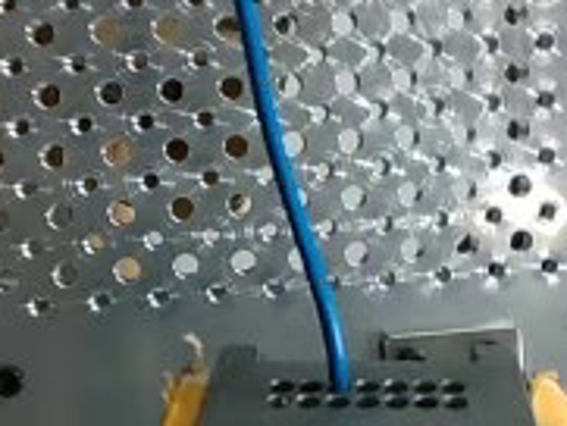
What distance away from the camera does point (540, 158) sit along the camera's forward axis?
0.33 m

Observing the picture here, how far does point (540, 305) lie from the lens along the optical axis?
337 mm

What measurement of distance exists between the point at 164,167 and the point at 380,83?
0.260ft

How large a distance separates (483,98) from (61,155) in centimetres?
14.7

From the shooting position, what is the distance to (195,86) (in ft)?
1.06

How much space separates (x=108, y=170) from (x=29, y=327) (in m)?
0.06

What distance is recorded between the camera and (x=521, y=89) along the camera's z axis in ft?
1.08

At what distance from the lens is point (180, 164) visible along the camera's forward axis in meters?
0.33

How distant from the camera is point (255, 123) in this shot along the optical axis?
0.33m

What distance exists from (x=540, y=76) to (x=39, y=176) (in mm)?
175

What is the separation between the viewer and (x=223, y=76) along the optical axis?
324 mm

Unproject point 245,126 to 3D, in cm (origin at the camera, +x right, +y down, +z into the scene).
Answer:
(-1.3, -2.9, 32.5)

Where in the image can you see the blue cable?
(274, 126)

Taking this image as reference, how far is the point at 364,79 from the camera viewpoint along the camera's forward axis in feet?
1.07

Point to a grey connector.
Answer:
[368, 424]

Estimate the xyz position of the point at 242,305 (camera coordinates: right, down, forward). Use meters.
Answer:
(-0.014, 0.032, 0.330)
